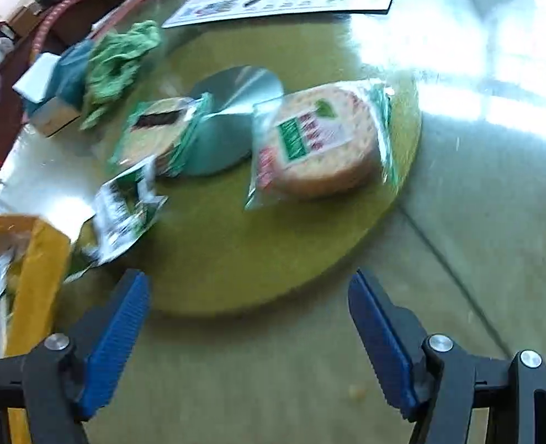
### What depth would a depth sensor at the camera report for the spot at x=248, y=205? No need to be exact.
21cm.

### Depth of the spot at x=2, y=225 from the viewer? No need to be exact.
29cm.

### Camera-to-spot at x=257, y=276 range? No need to be exact.
21cm.

### Please determine how far apart the spot at x=257, y=276 and the spot at x=484, y=376 are. No need to be exact.
15cm.

### Identify whichever of the spot at x=141, y=139 and the spot at x=133, y=423 lies farther from the camera.
The spot at x=141, y=139.

### Depth of the spot at x=484, y=376 from the viewer? No need to be exact.
7cm.

### Checking: how far is the spot at x=267, y=120 from my camera right now? No need to be exact.
22cm.

